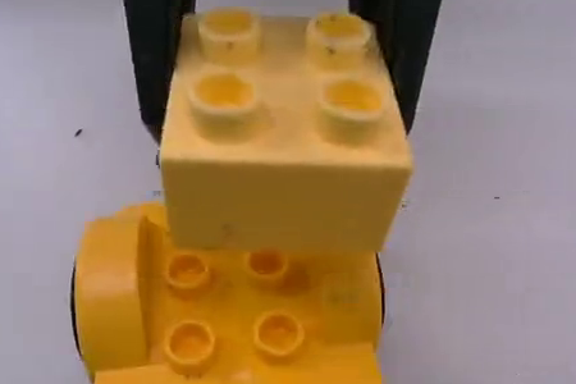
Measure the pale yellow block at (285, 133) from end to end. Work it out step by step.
Actual span ≈ 3.2 cm
Edge pixels: (164, 130), (405, 137)
Span in pixels = √((405 - 164)² + (137 - 130)²) = 241 px
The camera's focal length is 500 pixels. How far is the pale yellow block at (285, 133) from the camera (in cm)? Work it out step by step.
Distance = focal length · actual span / span in pixels = 500 · 3.2 / 241 = 6.6 cm
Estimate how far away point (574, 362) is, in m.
0.11
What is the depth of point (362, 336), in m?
0.09
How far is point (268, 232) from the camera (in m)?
0.07
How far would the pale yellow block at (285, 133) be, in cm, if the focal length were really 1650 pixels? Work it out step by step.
Distance = focal length · actual span / span in pixels = 1650 · 3.2 / 241 = 21.9 cm
